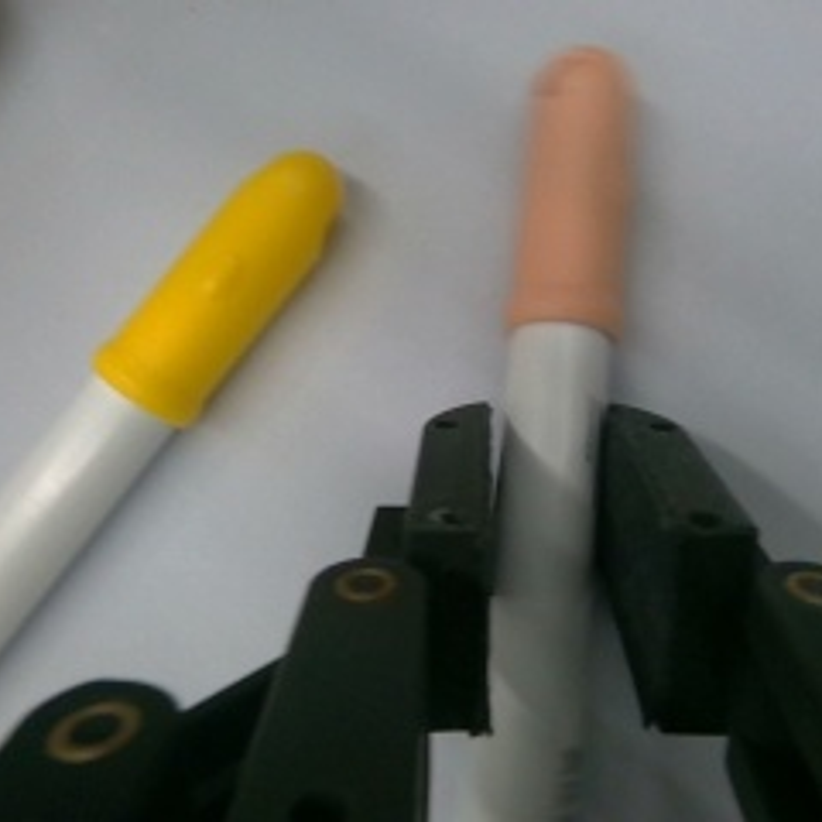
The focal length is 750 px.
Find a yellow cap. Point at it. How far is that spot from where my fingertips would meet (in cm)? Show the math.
Where the fingertips would meet: at (530, 454), depth ≈ 11.2 cm
Yellow cap: at (227, 282), depth ≈ 11.2 cm
Ahead = object depth - fingertip depth = 11.2 - 11.2 = 0.0 cm
Right of the fingertips ≈ -4.6 cm
Down from the fingertips ≈ -2.6 cm
Total distance = √(ahead² + right² + down²) = √(0.0² + (-4.6)² + (-2.6)²) = 5.3 cm
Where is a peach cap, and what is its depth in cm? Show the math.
Position in the image: (570, 186)
Edge pixels: (526, 185), (632, 196)
Size in the image = √((632 - 526)² + (196 - 185)²) = 107 px
Actual size ≈ 1.7 cm
Distance from the camera = focal length · actual size / size in the image = 750 · 1.7 / 107 = 11.9 cm
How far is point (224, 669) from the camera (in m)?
0.113
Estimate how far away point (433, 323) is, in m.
0.121
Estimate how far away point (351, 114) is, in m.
0.132
